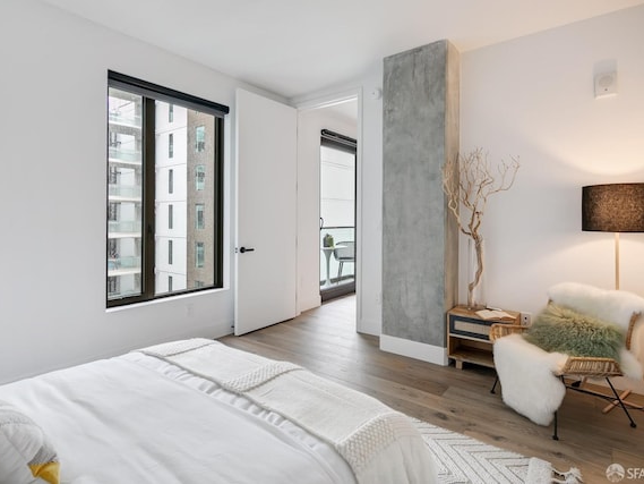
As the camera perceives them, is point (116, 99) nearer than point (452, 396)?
No

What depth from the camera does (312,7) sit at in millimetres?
2678

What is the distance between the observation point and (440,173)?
3102mm

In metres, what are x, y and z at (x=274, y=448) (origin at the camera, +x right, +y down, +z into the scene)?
(-0.13, 0.57, 1.03)

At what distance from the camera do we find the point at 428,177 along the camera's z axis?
318 cm

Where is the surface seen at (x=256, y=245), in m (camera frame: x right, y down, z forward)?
(-0.71, 0.04, 4.03)

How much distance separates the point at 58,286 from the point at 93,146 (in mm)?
1085

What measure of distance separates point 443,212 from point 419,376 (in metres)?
1.32

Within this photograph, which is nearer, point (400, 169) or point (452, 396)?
point (452, 396)

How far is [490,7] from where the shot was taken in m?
2.65

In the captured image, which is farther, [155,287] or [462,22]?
[155,287]

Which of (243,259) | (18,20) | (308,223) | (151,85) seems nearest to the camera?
(18,20)

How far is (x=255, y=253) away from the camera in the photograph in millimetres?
4016

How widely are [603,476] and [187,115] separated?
4190 millimetres

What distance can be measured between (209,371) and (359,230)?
270cm

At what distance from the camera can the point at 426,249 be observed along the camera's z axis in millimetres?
3196

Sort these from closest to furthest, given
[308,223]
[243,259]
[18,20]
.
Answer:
[18,20] → [243,259] → [308,223]

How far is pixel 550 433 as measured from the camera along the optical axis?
2.12 meters

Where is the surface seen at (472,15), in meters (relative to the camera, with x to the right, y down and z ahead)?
(1.11, -1.67, 2.76)

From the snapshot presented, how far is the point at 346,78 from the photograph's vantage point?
4002 millimetres

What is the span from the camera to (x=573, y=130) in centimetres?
284

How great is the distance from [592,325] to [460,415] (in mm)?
948

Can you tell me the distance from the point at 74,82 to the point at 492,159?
3365 millimetres
